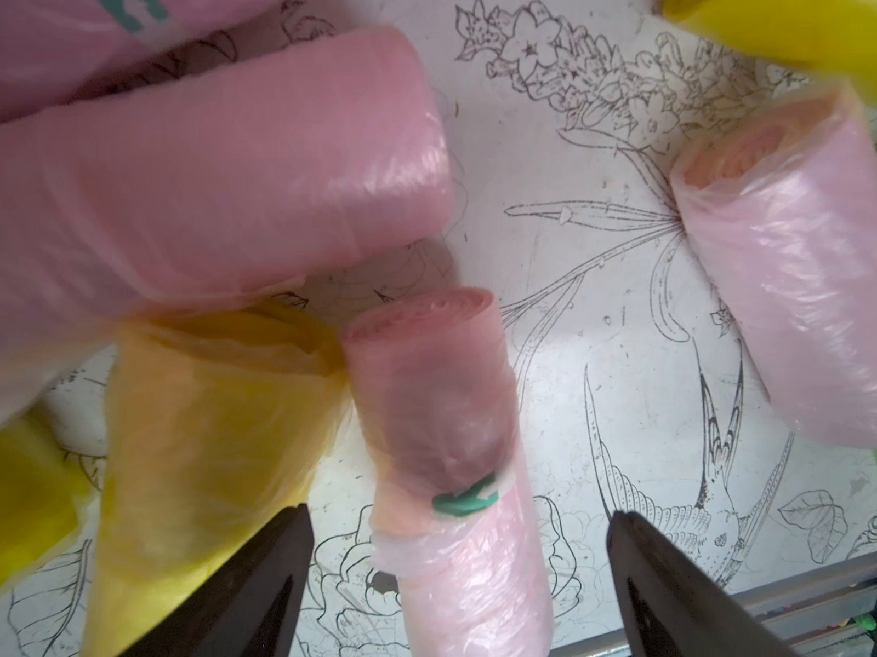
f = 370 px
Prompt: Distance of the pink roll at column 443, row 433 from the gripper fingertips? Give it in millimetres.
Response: 23 millimetres

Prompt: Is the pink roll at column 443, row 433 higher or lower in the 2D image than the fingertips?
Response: Higher

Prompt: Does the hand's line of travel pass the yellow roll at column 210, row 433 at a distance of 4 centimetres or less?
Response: No

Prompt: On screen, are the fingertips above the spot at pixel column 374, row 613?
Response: Yes

